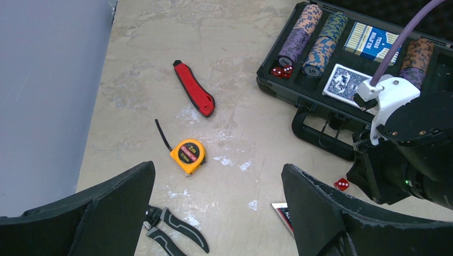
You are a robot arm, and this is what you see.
Do I correct left or right to get aligned with the red utility knife seen at (202, 98)?
Answer:
left
Report the distance the tape measure seen at (187, 154) lies ahead of the fingertips along the gripper's heading.
Answer:
17 cm
distance from camera to the red utility knife seen at (202, 98)?
Answer:
46 cm
